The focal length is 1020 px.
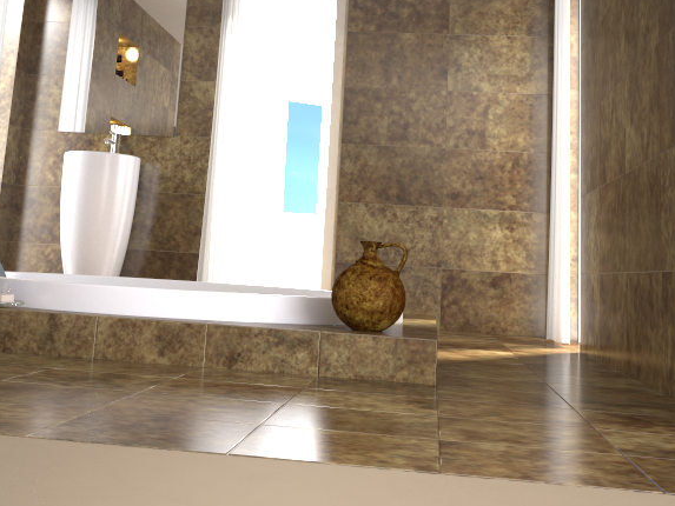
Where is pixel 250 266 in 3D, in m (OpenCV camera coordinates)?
(-0.53, 0.07, 6.26)

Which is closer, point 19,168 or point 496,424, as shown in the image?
point 496,424

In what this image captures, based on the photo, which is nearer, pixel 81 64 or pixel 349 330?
pixel 349 330

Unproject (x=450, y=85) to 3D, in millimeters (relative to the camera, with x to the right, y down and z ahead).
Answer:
(698, -1025, 6222)

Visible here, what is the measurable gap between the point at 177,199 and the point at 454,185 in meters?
1.71

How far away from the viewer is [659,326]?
3243 millimetres

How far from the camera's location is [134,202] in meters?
6.19

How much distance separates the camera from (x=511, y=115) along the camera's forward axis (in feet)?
20.3

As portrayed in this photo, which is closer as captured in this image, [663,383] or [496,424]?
[496,424]

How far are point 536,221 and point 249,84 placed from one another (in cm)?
193

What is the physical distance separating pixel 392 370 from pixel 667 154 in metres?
1.04

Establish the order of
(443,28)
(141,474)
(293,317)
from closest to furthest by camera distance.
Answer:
(141,474), (293,317), (443,28)

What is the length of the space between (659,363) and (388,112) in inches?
130

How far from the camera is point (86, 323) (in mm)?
3106

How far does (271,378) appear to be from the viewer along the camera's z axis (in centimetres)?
289

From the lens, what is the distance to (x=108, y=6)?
642 centimetres

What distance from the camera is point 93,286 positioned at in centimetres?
324

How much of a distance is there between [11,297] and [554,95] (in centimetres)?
345

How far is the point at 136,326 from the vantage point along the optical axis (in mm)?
3092

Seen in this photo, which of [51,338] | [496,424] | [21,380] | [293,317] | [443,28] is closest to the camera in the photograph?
[496,424]

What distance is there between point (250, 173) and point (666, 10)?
3584mm

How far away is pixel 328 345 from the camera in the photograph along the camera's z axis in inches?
120

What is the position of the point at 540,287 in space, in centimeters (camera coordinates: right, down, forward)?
(118, 19, 615)
